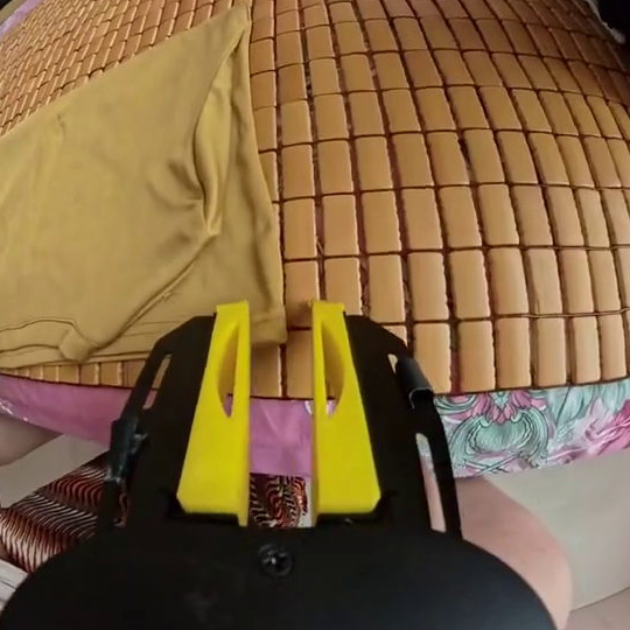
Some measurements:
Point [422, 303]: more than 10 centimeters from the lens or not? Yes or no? yes
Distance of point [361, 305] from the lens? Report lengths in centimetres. about 20.2 centimeters
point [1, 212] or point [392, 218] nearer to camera point [392, 218]
